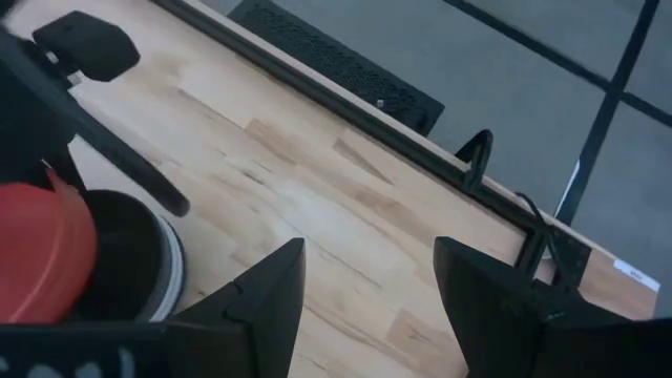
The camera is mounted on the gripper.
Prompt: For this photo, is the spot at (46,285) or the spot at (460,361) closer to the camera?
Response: The spot at (46,285)

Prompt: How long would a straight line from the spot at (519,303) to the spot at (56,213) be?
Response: 11.1 inches

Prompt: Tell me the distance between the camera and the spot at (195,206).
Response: 17.2 inches

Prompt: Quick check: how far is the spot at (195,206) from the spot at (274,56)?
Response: 9.7 inches

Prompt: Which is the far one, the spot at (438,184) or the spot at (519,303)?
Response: The spot at (438,184)

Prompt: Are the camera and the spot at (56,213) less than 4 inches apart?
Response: Nope

